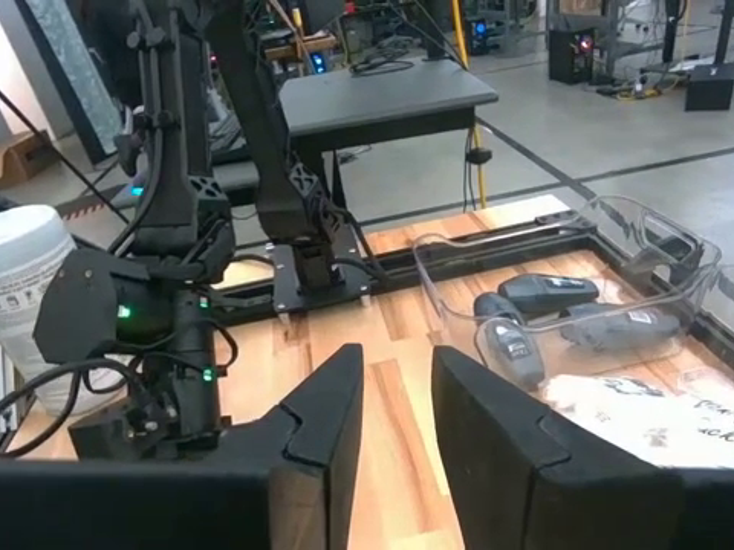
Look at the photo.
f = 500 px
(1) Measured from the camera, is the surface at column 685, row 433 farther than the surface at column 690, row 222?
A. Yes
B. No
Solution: B
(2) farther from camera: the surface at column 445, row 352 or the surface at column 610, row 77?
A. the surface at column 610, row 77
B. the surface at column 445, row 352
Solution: A
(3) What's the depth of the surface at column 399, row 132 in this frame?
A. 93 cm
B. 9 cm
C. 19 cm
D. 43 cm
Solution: A
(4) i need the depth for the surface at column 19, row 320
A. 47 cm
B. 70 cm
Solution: A
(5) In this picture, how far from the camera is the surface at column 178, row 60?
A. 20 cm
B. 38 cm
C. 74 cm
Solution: B
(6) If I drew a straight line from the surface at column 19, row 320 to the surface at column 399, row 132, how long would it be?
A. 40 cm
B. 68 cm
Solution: B
